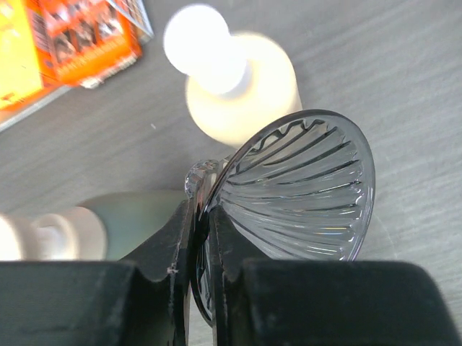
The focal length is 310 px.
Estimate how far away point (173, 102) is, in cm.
35.0
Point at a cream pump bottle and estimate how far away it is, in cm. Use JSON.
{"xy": [242, 94], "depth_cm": 18.6}
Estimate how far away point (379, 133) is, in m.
0.28
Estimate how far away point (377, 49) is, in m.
0.28
